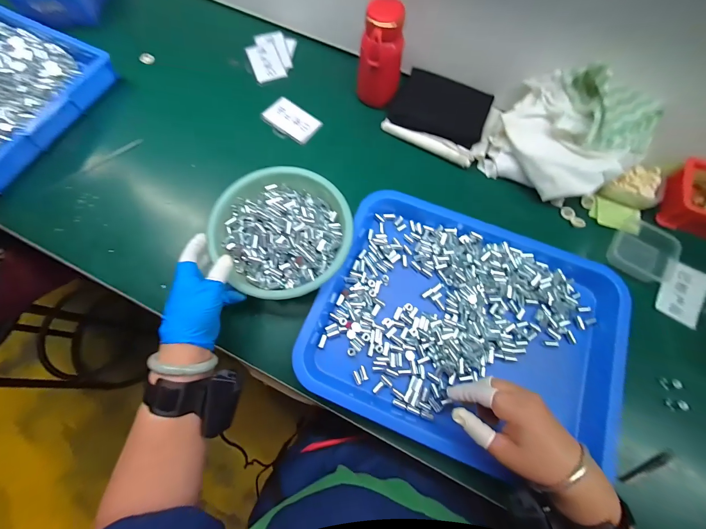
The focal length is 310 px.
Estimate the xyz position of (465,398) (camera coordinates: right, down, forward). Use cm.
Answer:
(11.7, 14.0, 32.1)

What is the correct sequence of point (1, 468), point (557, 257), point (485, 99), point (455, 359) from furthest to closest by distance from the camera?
point (1, 468)
point (485, 99)
point (557, 257)
point (455, 359)

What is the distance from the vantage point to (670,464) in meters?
0.371

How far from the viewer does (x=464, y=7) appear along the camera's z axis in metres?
0.509

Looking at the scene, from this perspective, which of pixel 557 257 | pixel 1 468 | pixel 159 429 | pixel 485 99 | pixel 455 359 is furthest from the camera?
pixel 1 468

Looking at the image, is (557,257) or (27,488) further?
(27,488)

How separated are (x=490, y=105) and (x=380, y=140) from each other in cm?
19.4

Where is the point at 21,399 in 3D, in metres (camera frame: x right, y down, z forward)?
(-1.233, 0.503, 1.149)

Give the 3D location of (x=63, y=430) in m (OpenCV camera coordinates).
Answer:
(-1.076, 0.617, 1.149)

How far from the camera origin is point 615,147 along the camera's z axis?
44.5cm

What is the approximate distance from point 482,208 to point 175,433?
0.541 meters

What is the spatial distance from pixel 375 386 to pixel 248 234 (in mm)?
260

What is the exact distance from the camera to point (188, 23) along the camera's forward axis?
0.603 meters

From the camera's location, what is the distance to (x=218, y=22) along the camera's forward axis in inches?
23.88

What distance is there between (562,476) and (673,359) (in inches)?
14.35

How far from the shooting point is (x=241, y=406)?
1134mm

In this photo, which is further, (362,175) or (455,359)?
(362,175)

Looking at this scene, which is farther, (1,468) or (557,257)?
(1,468)

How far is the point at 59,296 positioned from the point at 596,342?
1.479 metres

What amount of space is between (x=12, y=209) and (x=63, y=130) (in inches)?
6.08

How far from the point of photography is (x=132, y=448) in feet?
1.024

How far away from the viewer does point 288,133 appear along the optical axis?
53.1 centimetres

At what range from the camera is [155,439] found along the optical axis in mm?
305
